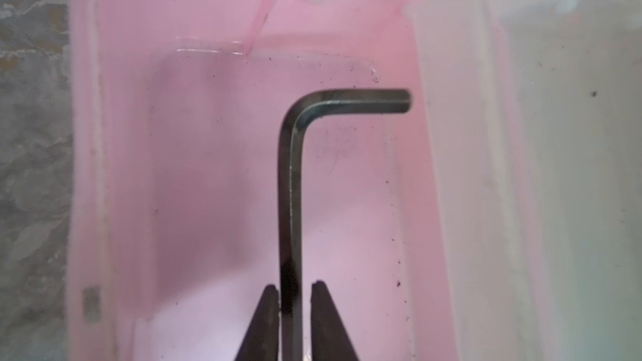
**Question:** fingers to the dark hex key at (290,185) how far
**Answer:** 1.4 inches.

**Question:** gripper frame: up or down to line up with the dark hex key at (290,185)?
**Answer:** Up.

